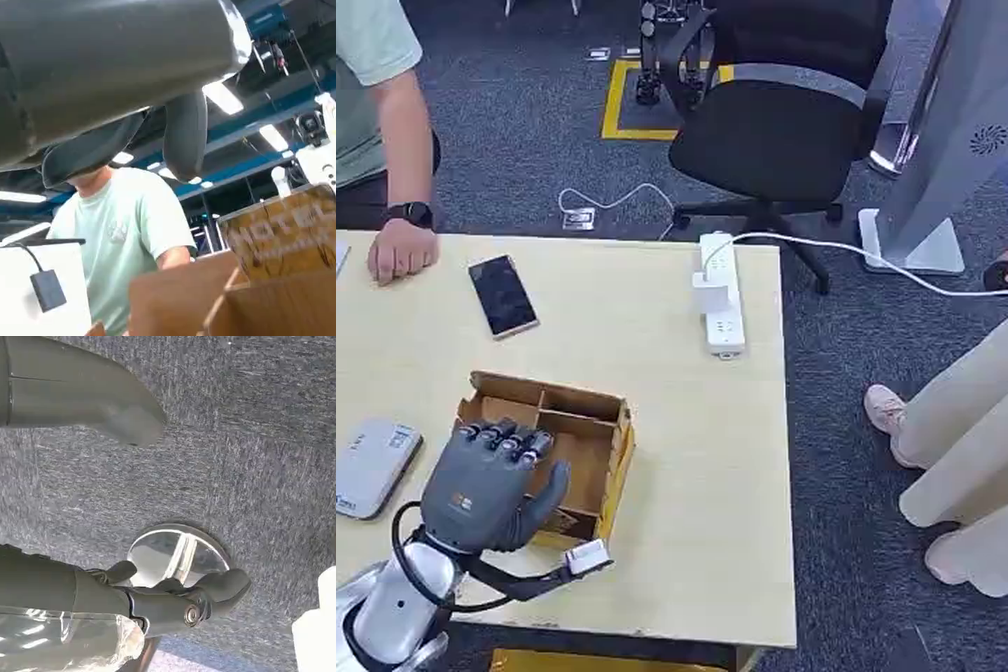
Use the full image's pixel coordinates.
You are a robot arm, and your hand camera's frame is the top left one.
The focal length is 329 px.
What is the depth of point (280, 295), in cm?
15.7
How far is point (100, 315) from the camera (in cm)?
91.2
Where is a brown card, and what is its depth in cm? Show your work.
Position in the image: (295, 234)
Endpoints: (277, 197), (305, 271)
Span in the image = √((305 - 277)² + (271 - 197)²) = 79 px
Physical span ≈ 3.8 cm
Distance from the camera = focal length × physical span / span in the image = 329 × 3.8 / 79 = 15.8 cm
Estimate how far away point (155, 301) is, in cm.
22.9
